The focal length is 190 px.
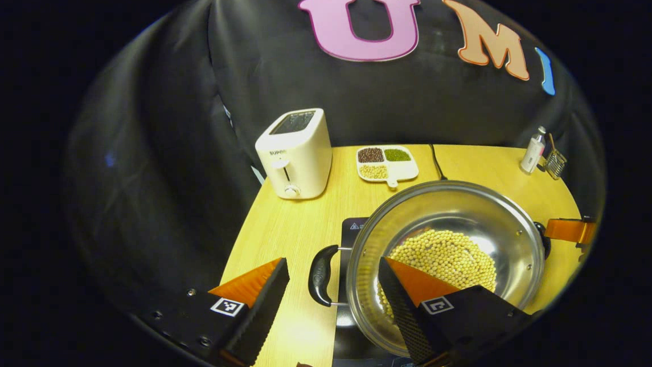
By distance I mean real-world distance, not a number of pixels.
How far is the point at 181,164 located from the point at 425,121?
0.708 meters

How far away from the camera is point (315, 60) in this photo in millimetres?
359

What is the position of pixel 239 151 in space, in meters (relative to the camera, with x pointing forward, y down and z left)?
(0.562, -0.124, 0.295)

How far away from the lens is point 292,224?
1.127 feet

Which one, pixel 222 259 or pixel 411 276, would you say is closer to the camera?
pixel 411 276

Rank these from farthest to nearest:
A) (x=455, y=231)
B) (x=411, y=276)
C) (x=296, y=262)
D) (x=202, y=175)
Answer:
(x=202, y=175) → (x=296, y=262) → (x=455, y=231) → (x=411, y=276)

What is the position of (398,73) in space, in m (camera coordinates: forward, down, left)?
(0.352, -0.314, -0.180)

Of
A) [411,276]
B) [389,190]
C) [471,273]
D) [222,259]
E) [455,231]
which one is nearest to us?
[411,276]

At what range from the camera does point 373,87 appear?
1.309 feet

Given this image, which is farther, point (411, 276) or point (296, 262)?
point (296, 262)

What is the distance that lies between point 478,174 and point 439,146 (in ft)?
0.538

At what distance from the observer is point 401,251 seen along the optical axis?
8.52 inches

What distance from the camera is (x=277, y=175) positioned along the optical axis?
34.2 cm

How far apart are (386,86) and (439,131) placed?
0.736ft

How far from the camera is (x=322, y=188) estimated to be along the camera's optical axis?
38.6cm

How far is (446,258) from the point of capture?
188 millimetres

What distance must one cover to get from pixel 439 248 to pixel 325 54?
1.685 ft

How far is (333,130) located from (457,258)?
475 mm

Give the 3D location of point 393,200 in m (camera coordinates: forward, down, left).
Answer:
(0.209, 0.024, -0.081)

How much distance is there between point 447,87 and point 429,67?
8.2cm

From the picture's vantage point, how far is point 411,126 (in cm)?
46.5

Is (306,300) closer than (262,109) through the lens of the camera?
Yes

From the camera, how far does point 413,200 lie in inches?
8.41
